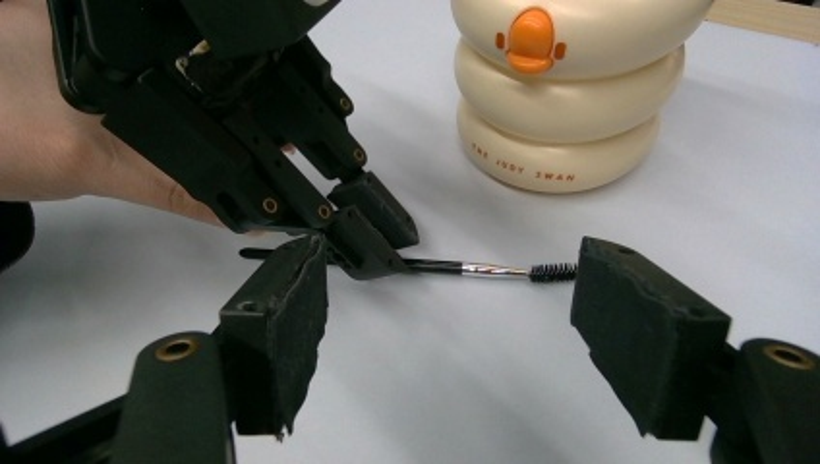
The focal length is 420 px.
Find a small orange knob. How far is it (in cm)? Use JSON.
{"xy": [528, 53], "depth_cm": 15.1}
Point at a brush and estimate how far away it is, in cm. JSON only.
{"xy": [544, 273], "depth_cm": 18.4}
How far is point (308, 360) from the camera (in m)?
0.08
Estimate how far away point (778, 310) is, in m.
0.16
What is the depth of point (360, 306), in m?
0.19
